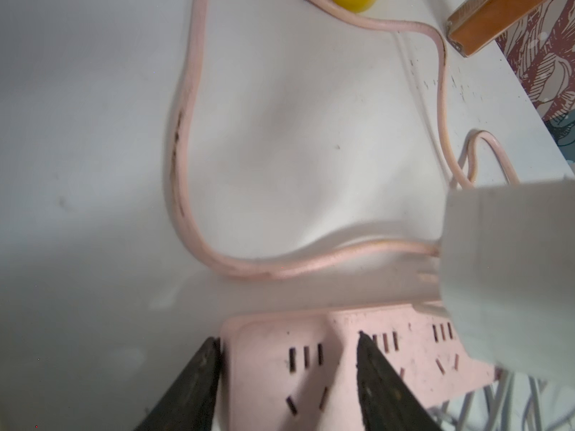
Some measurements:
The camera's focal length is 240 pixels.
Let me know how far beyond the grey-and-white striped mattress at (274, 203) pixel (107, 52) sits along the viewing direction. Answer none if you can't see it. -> none
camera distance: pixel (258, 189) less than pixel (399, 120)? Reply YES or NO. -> YES
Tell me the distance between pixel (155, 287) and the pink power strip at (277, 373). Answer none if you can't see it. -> around 5.8 centimetres
